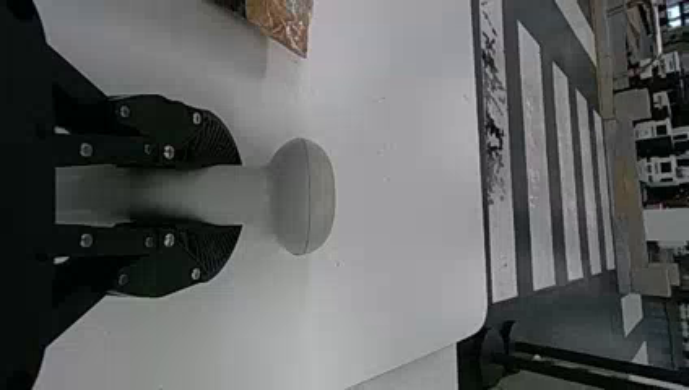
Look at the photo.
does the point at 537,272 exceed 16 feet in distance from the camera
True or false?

False

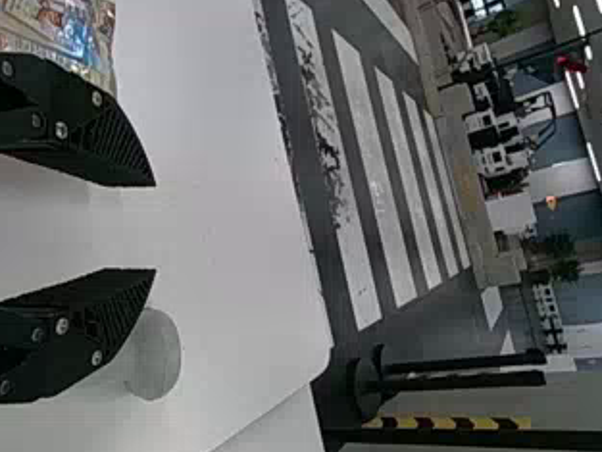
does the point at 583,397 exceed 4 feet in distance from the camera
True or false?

True

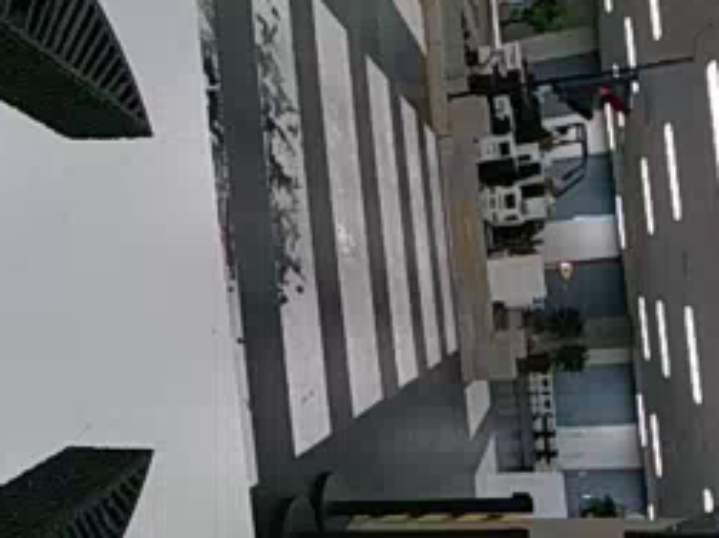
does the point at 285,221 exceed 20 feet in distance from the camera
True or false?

False

